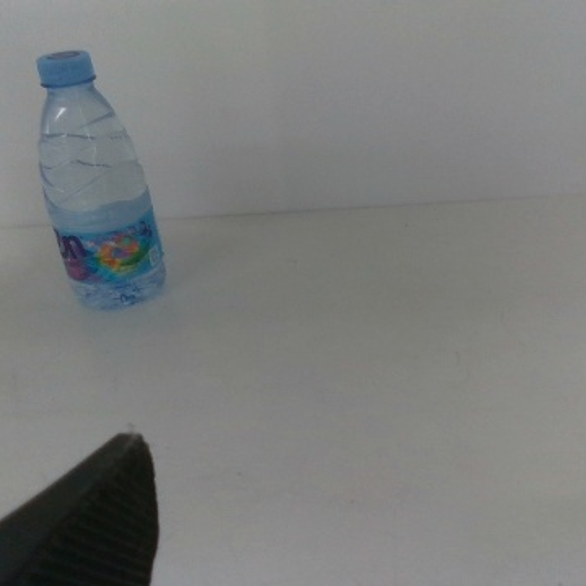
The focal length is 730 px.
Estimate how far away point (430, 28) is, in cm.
57.2
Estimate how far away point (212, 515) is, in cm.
34.3
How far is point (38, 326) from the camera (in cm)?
50.5
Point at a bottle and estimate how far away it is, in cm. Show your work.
Pixel: (96, 189)
Opposite edges: (55, 52), (127, 304)
Apparent size = √((127 − 55)² + (304 − 52)²) = 262 px
Physical size ≈ 16.9 cm
Depth = focal length × physical size ÷ apparent size = 730 × 16.9 ÷ 262 = 47.1 cm
